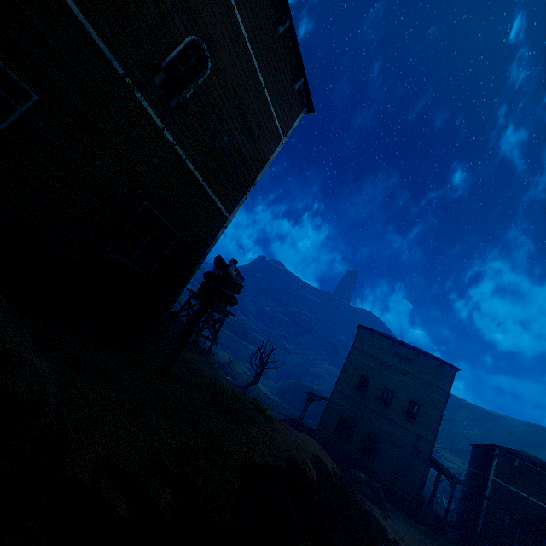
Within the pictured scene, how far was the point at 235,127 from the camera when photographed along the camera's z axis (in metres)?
8.59

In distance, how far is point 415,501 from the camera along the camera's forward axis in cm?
1923

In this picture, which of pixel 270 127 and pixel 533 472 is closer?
pixel 270 127

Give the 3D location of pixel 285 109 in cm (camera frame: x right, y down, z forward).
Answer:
(46, -613, 1024)

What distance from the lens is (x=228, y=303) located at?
7.17 m

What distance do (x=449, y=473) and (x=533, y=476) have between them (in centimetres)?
592

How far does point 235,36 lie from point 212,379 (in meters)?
11.0

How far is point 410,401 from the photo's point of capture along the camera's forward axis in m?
22.1

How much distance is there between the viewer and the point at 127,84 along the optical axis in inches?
231

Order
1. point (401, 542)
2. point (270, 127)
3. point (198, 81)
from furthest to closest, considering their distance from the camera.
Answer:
1. point (401, 542)
2. point (270, 127)
3. point (198, 81)

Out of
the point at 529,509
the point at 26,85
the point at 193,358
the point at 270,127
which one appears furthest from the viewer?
the point at 529,509

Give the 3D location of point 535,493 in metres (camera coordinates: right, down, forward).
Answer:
(18.18, 15.29, 18.92)

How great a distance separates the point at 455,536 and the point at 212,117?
104 ft

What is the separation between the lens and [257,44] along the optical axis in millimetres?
8375

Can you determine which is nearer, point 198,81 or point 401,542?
point 198,81

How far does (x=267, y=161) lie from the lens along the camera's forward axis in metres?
10.2

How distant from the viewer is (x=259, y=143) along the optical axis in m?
9.65

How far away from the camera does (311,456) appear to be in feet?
24.7

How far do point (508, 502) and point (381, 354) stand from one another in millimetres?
12309

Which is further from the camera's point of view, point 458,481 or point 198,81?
point 458,481

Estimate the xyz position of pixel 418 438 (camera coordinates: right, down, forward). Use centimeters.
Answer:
(1110, 1259, 2083)

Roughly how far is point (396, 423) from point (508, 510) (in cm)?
849

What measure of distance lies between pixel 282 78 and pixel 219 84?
3110 mm
